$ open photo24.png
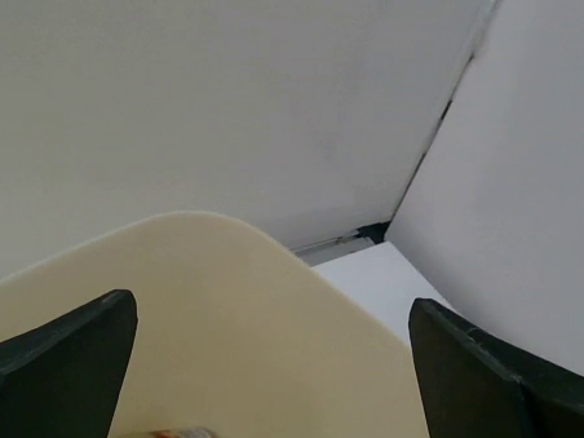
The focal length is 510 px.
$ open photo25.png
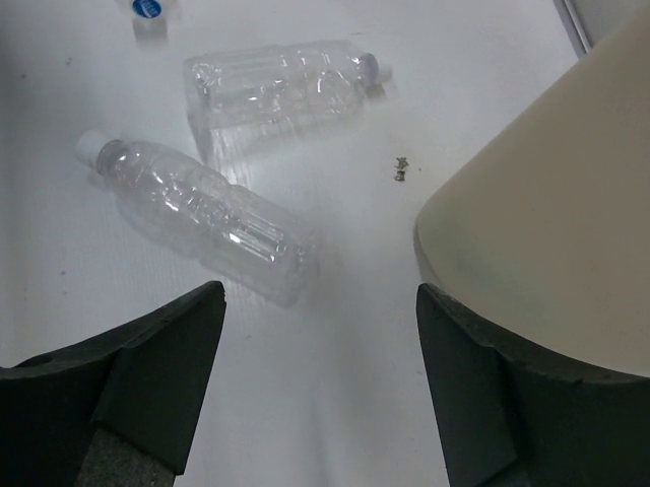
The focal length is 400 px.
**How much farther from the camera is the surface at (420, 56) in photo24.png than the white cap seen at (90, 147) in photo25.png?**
20.0 cm.

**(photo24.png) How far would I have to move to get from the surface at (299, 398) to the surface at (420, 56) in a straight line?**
39.9 cm.

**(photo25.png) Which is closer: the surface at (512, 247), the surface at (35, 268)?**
The surface at (512, 247).

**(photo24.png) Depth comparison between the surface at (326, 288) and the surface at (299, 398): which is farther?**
The surface at (299, 398).

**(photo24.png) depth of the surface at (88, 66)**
36.9 cm.

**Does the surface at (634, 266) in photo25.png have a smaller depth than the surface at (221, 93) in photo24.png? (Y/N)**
Y.

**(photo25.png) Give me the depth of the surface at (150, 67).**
38.6 cm.

